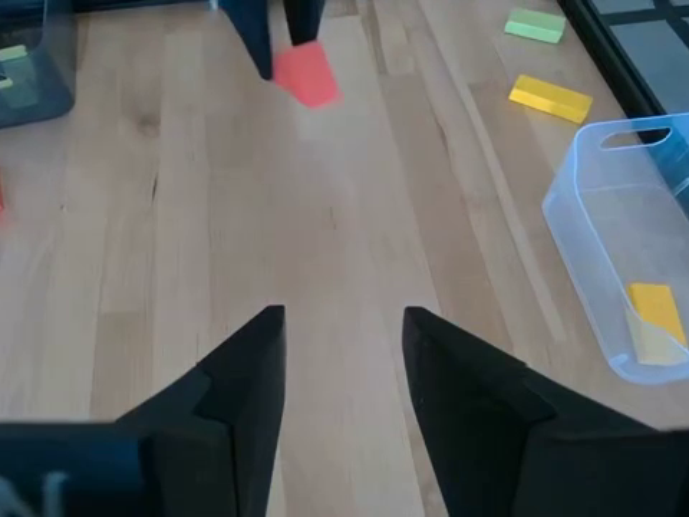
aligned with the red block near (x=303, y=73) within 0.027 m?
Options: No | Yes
No
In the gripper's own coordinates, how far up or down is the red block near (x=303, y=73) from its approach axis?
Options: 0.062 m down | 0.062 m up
0.062 m up
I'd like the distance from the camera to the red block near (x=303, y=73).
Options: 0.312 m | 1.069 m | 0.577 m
0.312 m
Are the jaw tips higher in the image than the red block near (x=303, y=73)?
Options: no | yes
no
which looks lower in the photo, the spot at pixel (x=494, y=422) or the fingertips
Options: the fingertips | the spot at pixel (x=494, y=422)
the spot at pixel (x=494, y=422)
